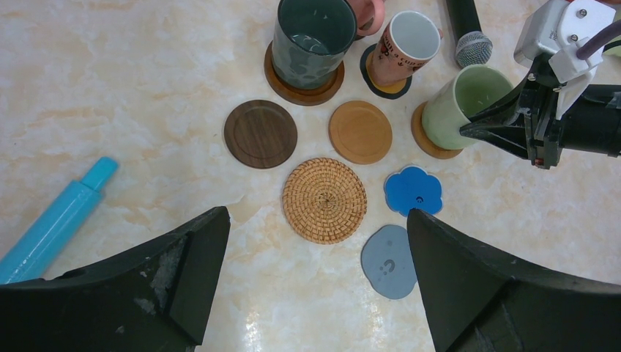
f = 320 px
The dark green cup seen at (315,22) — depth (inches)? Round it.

15

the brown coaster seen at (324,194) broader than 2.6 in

yes

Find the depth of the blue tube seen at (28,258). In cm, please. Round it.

29

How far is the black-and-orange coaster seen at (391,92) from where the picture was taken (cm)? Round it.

46

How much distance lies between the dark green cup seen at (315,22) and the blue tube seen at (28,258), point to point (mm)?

387

